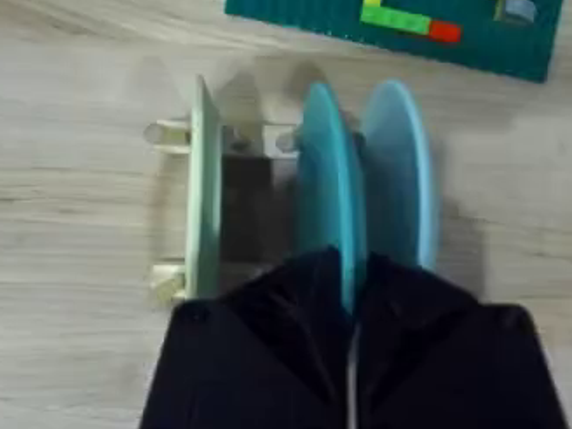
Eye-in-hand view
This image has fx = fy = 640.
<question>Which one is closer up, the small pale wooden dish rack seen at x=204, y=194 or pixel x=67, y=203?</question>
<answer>the small pale wooden dish rack seen at x=204, y=194</answer>
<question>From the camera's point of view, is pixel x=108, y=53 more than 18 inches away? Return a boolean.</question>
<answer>false</answer>
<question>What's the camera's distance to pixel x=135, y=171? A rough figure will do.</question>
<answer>approx. 13 inches</answer>
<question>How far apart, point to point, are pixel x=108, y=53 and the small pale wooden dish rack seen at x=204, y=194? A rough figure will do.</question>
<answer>approx. 5 inches</answer>
